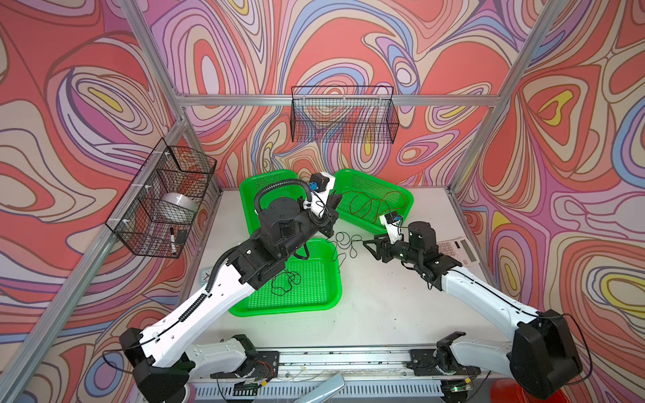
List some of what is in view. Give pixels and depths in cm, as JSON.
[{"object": "silver metal bar", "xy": [327, 389], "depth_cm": 66.2}]
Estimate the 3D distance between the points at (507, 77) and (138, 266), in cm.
138.6
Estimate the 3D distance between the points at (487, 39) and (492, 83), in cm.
16.0
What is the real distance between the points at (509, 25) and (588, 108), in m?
0.365
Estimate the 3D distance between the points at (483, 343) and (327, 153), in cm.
88.5
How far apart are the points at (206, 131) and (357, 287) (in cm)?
88.0
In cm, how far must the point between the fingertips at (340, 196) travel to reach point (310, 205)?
13.0
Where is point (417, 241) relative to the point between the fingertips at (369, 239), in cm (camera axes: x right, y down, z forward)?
9.3, -1.5, -17.8
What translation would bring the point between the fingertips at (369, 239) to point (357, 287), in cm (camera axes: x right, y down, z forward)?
-2.9, 18.5, 7.7
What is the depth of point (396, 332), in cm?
82.1
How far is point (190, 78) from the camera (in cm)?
87.3
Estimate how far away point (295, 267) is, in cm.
95.4
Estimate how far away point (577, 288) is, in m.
0.655
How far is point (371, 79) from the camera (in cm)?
90.5
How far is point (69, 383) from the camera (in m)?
0.524
